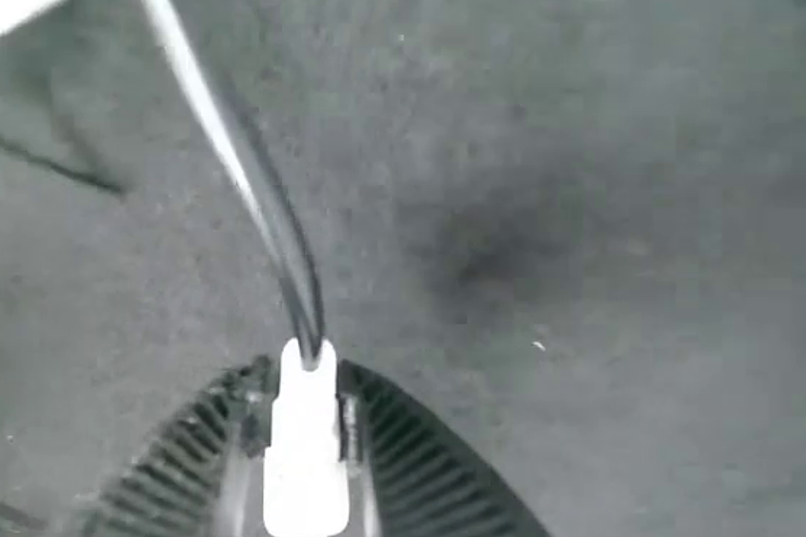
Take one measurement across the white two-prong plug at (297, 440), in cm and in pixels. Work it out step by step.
True size ≈ 1.2 cm
Edge pixels: (271, 440), (339, 440)
Size in pixels = 339 - 271 = 68 px
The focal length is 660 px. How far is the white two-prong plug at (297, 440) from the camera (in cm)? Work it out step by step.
Distance from the camera = focal length × true size / size in pixels = 660 × 1.2 / 68 = 11.6 cm
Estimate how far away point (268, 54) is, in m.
0.126
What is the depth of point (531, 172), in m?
0.138
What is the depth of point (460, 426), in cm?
19.2
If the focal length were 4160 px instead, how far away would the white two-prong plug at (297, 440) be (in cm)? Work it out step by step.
Distance from the camera = focal length × true size / size in pixels = 4160 × 1.2 / 68 = 73.4 cm
